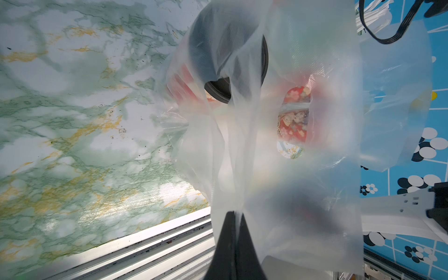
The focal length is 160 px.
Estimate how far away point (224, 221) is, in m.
0.083
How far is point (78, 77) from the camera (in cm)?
21.4
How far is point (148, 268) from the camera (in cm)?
27.7
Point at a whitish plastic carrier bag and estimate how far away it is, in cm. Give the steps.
Pixel: (397, 65)
Opposite edges: (396, 41), (396, 164)
Size in the image = 164 - 41 = 123 px
Actual size ≈ 17.5 cm
Distance from the camera = focal length × actual size / size in the image = 160 × 17.5 / 123 = 22.8 cm
